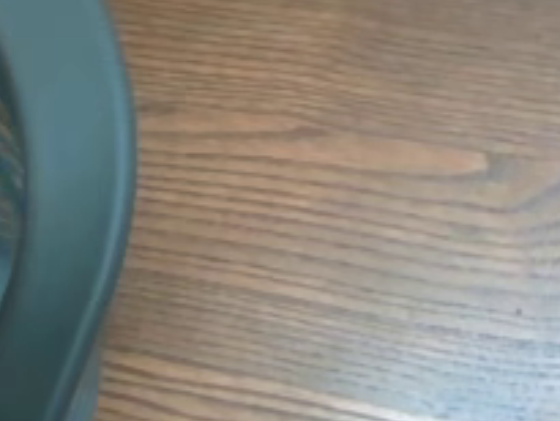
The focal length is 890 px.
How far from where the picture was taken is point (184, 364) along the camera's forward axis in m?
0.41

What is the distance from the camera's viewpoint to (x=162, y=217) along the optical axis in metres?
0.42

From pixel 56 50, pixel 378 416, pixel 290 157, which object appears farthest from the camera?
pixel 290 157

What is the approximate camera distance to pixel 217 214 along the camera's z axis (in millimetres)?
426

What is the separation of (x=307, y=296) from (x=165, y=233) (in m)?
0.07

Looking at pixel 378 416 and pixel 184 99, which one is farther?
pixel 184 99

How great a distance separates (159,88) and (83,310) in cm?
32.1

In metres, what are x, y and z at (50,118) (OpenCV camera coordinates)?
(-0.037, -0.015, 0.140)

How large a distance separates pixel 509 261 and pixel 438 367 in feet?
0.19

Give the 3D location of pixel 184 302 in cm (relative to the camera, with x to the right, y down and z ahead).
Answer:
(-4.5, 4.3, 41.5)

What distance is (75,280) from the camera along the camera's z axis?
0.435 feet

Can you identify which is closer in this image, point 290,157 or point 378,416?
point 378,416

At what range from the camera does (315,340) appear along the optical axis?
0.41m

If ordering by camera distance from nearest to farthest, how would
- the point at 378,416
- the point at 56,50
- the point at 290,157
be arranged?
the point at 56,50, the point at 378,416, the point at 290,157

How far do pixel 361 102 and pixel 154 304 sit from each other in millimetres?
138

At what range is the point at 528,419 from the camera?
1.329 ft

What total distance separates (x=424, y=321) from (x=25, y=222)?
0.30 meters

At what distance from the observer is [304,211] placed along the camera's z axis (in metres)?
0.43

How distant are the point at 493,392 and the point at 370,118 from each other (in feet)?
0.45

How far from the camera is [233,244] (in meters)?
0.42

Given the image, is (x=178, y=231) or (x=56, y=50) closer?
(x=56, y=50)

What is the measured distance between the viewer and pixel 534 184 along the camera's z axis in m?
0.43

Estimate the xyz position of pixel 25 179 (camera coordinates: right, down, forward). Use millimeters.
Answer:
(-40, -5, 137)
